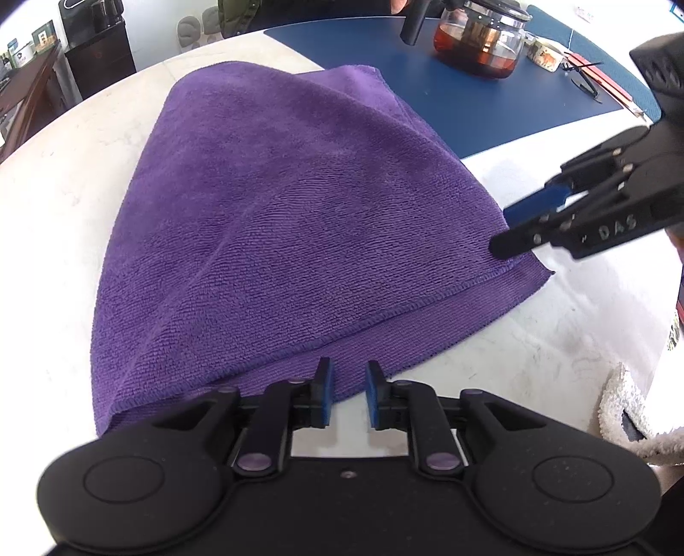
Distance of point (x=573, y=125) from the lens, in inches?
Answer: Point (x=573, y=125) sits about 13.1 in away.
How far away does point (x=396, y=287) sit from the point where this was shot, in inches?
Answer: It's about 7.0 in away.
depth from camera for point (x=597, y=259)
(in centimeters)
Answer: 22.0 cm or so.
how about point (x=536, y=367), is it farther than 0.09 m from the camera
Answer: Yes
